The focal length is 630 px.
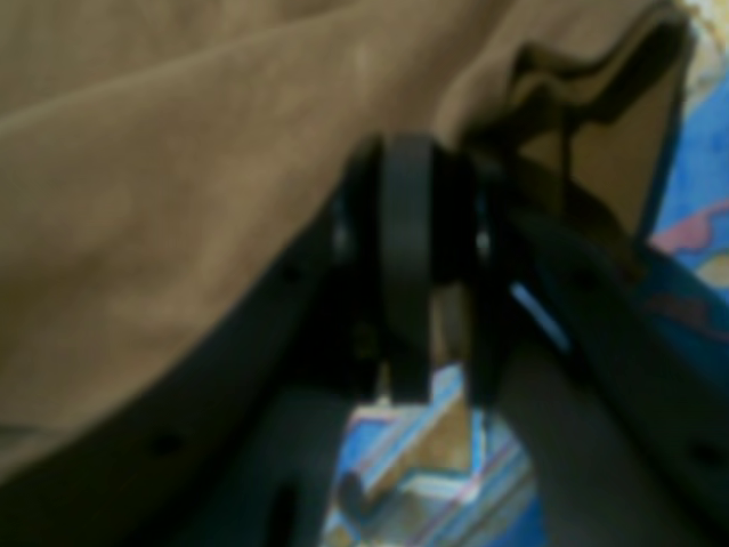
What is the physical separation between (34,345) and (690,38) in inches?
6.95

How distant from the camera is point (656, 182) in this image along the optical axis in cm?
11.9

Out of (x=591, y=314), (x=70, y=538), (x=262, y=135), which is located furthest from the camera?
(x=262, y=135)

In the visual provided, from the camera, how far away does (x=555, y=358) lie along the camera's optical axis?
7.5cm

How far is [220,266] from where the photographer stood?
0.153 m

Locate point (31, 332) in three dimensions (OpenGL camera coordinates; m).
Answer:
(-0.087, -0.015, -0.176)

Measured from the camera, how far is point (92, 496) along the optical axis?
57mm

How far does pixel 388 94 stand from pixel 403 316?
0.056 metres

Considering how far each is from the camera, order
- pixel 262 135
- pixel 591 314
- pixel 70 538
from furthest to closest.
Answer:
1. pixel 262 135
2. pixel 591 314
3. pixel 70 538

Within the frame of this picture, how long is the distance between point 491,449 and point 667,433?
0.285ft

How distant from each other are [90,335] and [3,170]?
0.155 ft

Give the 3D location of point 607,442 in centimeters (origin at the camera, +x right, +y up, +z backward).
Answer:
(2.6, -1.8, -6.5)

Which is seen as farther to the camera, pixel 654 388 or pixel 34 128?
pixel 34 128

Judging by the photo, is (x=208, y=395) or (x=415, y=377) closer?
(x=208, y=395)

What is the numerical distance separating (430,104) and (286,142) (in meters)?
0.035

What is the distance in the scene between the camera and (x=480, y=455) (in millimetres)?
143

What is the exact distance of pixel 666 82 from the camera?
11.7 cm

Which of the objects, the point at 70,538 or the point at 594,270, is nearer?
the point at 70,538

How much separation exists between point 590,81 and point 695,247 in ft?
0.134

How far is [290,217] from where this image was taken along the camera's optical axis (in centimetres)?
14.2

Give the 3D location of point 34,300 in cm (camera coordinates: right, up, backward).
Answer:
(-8.4, -0.6, -17.3)

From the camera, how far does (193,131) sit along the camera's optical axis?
149mm

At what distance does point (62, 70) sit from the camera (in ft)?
0.558
